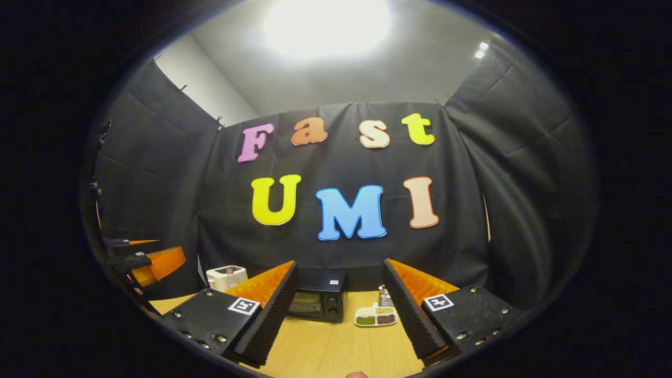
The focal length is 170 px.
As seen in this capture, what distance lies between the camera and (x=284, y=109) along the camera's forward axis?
2.461 meters

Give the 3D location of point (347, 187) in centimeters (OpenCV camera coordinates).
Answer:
(4.9, -3.0, 82.7)

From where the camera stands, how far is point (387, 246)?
0.735 meters

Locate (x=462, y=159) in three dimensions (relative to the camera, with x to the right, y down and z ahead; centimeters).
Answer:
(73.1, -22.0, 77.0)

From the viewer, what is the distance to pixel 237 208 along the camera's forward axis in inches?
34.63

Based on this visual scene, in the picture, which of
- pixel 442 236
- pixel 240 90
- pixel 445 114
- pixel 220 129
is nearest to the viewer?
pixel 442 236

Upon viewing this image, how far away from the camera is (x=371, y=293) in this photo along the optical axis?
0.692 m

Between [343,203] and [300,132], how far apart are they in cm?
56.5

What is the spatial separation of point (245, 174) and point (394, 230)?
3.031 feet

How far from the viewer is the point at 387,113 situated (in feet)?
3.069

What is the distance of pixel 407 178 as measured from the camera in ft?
2.645

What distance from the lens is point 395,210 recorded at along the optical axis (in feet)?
2.535

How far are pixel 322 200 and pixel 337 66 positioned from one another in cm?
203.6

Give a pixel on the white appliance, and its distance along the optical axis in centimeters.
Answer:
(226, 277), 52.0 centimeters

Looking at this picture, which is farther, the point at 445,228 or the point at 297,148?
the point at 297,148

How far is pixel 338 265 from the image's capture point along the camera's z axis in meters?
0.742

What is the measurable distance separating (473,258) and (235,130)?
1.847 m

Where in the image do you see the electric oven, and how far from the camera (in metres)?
(317, 302), 0.451 metres

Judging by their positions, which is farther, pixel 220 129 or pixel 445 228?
pixel 220 129
